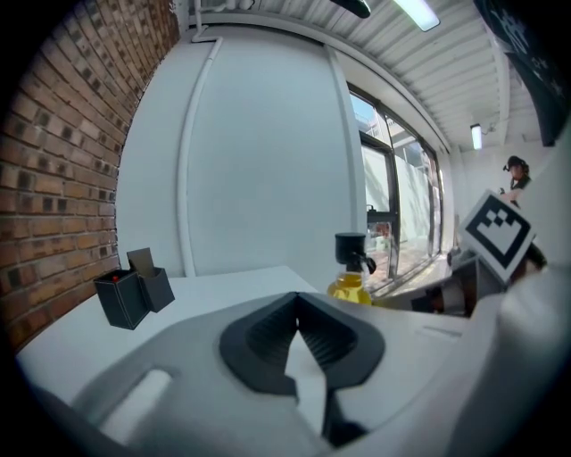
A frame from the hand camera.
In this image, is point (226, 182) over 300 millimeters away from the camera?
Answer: yes
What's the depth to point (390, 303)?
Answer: approx. 116 millimeters
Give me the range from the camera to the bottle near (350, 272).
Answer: approx. 130 millimeters
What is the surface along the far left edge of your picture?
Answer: It is a wall of brown bricks.
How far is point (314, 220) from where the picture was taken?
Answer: approx. 665 millimeters
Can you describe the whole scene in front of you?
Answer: You are looking through a wide-angle lens over a white table in a room with white walls, a brick wall and large windows. A dark open box and a container with yellow contents and a black top sit on the table, with your black gripper fingers in the foreground. A person wearing dark headwear is in the background at the right, near a black and white square marker.
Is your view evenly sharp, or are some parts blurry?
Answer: Some parts are blurry, especially the pale surfaces close to the camera at the bottom and right.
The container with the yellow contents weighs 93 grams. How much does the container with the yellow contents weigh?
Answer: It weighs 93 grams.
